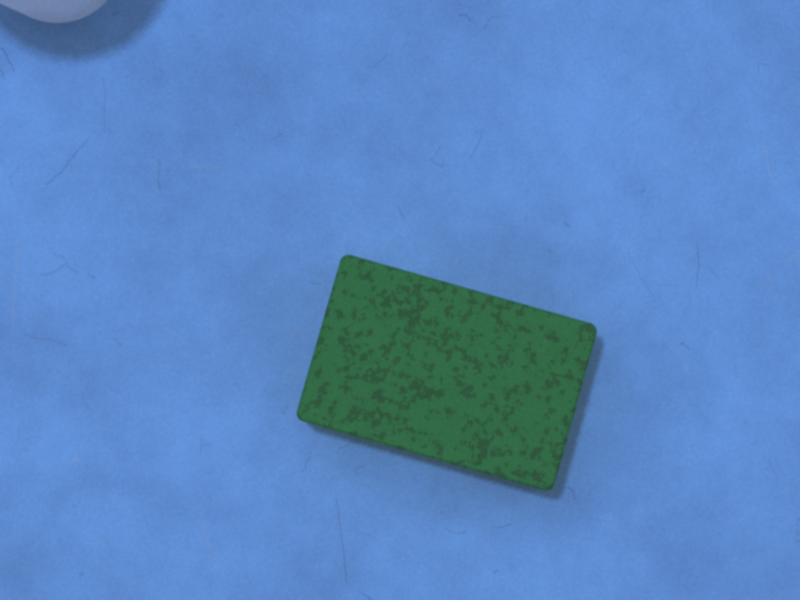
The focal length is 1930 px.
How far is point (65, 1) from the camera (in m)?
0.73
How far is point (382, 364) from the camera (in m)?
0.74
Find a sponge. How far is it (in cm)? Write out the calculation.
Location: (447, 372)
Endpoints: (319, 336), (575, 409)
Size in pixels = √((575 − 319)² + (409 − 336)²) = 266 px
Physical size ≈ 10.3 cm
Depth = focal length × physical size / size in pixels = 1930 × 10.3 / 266 = 74.7 cm
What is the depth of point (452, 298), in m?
0.74
